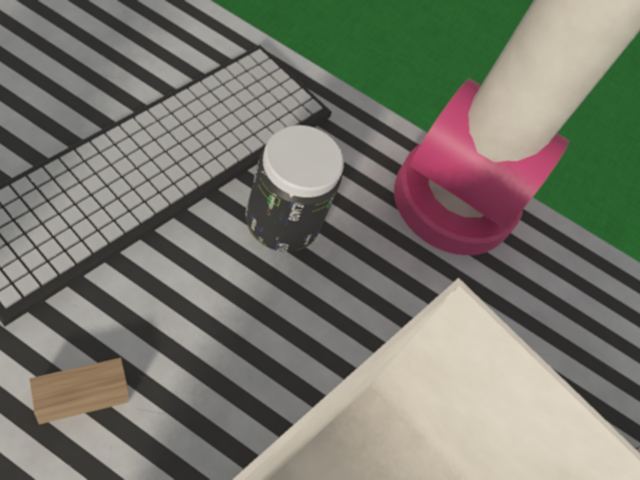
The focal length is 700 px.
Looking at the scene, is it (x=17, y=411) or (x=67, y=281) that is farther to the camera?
(x=67, y=281)

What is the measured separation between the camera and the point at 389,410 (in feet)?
2.20

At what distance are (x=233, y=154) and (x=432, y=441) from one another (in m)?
0.36

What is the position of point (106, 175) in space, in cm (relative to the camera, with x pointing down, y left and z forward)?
(-6.7, 22.1, 71.3)

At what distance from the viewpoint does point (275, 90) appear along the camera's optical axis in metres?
0.82

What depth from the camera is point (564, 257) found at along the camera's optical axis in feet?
2.67

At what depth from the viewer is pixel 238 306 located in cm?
69.2

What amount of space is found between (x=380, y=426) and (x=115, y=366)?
25.1 centimetres

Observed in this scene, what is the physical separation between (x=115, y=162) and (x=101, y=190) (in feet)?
0.13

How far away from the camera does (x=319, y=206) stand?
66.4 cm

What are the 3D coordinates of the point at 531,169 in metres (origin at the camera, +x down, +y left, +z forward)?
(-0.068, -0.203, 0.682)

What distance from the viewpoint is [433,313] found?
1.752ft

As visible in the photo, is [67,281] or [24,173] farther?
[24,173]

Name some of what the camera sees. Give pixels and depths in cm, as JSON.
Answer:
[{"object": "keyboard", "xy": [121, 183], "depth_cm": 71.3}, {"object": "block", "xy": [78, 390], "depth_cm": 58.3}, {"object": "jar", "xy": [293, 188], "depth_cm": 63.6}]

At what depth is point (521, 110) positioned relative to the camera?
0.63 m

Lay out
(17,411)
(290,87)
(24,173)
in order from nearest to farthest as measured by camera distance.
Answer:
(17,411) < (24,173) < (290,87)

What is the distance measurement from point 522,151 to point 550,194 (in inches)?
45.52

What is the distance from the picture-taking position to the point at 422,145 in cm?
70.9
